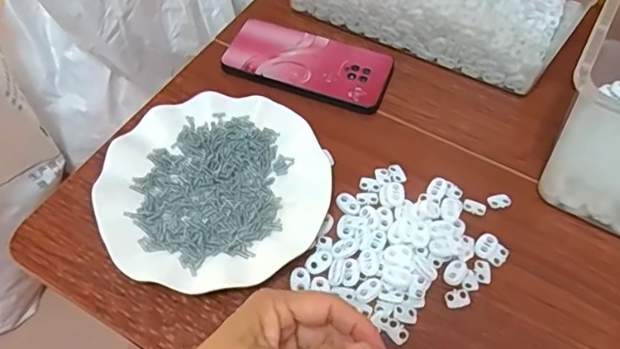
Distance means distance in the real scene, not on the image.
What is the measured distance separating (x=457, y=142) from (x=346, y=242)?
15.4 centimetres

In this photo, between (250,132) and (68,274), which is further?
(250,132)

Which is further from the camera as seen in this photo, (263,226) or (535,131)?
(535,131)

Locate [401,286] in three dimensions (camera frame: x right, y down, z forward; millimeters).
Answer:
(69, 85, 386)

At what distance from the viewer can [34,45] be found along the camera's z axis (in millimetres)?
805

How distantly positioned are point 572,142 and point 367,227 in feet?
0.669

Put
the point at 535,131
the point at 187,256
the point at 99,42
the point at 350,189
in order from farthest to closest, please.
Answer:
the point at 99,42 > the point at 535,131 > the point at 350,189 > the point at 187,256

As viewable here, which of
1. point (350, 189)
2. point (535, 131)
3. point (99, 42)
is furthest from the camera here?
point (99, 42)

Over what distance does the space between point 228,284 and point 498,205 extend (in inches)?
9.27

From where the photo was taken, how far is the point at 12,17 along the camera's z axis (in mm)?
790

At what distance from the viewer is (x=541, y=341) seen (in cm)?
37.1

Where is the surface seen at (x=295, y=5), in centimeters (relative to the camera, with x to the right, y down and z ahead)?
(-1.6, -18.8, 56.5)

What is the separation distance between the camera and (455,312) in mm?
387

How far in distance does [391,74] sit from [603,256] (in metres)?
0.253

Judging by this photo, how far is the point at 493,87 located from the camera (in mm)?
516

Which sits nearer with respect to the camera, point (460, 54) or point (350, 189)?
point (350, 189)

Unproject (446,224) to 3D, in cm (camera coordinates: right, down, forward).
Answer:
(11.1, 4.0, 41.1)

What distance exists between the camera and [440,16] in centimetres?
48.2

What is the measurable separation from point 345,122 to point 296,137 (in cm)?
6.0

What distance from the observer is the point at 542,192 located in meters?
0.437

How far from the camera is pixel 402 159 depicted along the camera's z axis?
46.2 cm

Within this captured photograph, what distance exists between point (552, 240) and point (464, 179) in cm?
8.6

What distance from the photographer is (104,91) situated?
2.558 feet
